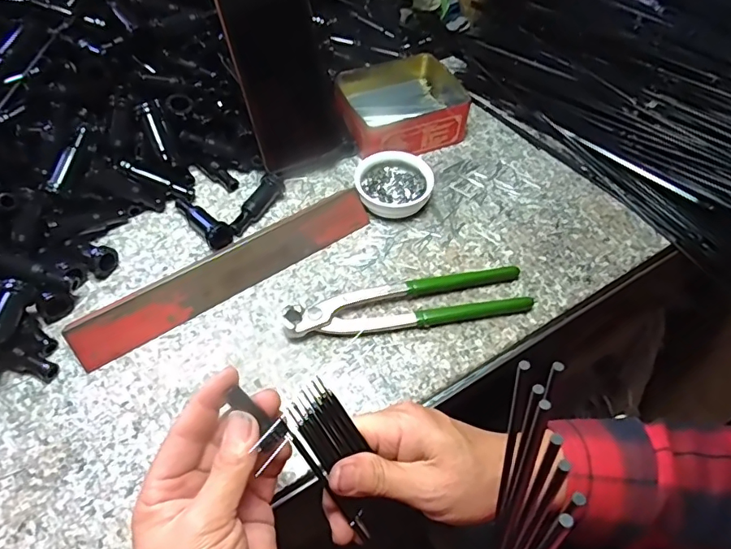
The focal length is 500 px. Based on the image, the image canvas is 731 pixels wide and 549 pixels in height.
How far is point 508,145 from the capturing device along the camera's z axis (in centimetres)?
54.3

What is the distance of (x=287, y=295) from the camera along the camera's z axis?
0.419 meters

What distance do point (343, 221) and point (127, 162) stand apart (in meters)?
0.203

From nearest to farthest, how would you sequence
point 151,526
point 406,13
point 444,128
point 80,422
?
point 151,526
point 80,422
point 444,128
point 406,13

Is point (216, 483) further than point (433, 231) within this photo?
No

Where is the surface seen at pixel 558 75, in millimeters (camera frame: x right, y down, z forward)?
(209, -215, 545)

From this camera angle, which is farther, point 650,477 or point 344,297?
point 344,297

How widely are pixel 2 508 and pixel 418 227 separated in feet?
1.215

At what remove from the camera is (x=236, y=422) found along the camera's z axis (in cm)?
25.8

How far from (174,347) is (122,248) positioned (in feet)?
0.391

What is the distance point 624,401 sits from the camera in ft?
2.800

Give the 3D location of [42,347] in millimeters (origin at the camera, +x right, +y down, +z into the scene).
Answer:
(-241, 54, 376)

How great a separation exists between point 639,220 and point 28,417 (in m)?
0.537

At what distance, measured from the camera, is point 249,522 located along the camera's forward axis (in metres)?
0.270

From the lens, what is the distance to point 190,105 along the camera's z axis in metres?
0.462

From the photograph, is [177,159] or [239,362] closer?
[239,362]

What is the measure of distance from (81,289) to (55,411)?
0.105 m

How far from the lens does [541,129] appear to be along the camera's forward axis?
0.544 metres

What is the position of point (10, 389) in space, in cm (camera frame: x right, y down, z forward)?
(-25.8, 8.4, 36.6)

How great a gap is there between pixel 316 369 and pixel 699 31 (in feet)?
1.583

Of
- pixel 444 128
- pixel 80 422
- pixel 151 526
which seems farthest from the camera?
pixel 444 128

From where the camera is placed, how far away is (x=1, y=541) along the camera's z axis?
1.010 feet

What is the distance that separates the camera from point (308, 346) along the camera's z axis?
1.286 feet
